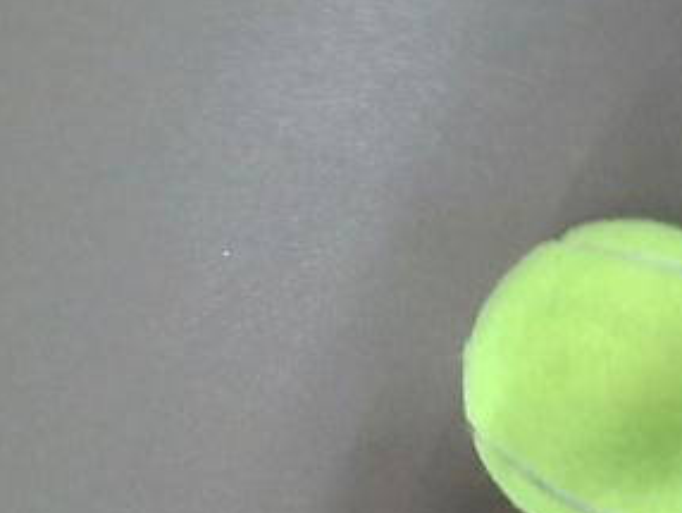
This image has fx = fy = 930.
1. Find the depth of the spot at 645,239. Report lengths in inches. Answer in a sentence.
From where the picture was taken, the spot at 645,239 is about 6.7 in away.
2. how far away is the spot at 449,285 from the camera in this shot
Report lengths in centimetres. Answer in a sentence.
The z-distance from the camera to the spot at 449,285 is 21.4 cm.
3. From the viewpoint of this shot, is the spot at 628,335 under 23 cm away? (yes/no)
yes
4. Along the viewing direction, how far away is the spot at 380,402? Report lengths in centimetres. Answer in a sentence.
The distance between the lens and the spot at 380,402 is 21.8 cm.
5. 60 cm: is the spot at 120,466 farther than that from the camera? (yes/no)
no
